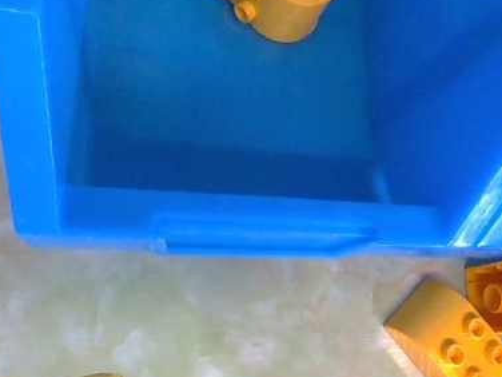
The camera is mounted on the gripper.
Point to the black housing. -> I'd need a view that shows the black housing, and this one doesn't.
